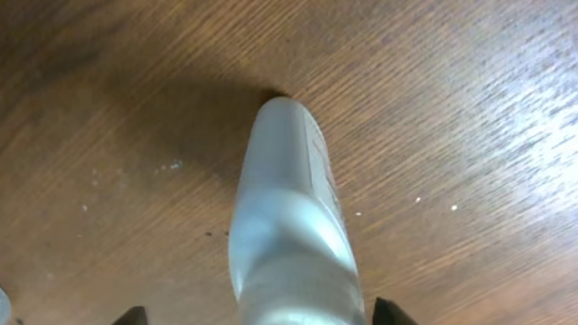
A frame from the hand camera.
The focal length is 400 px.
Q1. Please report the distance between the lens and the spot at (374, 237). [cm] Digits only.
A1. 20.9

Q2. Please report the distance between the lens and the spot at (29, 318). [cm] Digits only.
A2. 22.9

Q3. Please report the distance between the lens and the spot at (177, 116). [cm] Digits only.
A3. 18.1

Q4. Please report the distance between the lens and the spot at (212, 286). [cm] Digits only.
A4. 22.0

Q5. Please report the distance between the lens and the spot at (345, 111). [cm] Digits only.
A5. 18.2

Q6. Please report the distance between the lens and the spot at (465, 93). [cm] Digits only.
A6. 18.1

